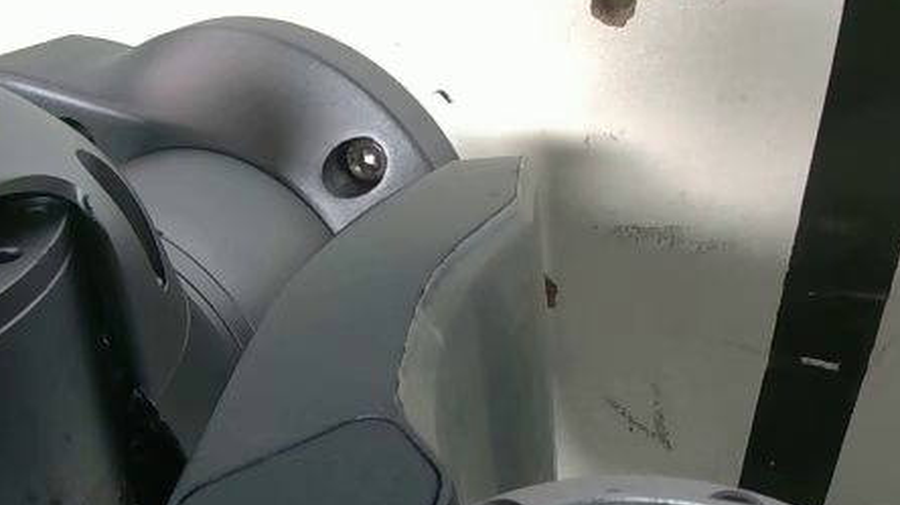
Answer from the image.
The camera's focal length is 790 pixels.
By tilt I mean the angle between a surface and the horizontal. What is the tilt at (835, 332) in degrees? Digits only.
1
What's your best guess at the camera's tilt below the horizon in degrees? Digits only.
54
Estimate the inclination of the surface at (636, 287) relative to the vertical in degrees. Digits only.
90
